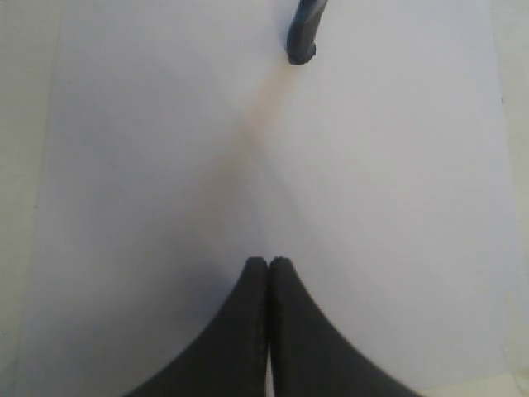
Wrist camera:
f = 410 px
Seen from the gripper's frame, the fingertips reach the paper @ (166, 166) by moving 0.03 m to the left, 0.03 m up and 0.03 m forward.
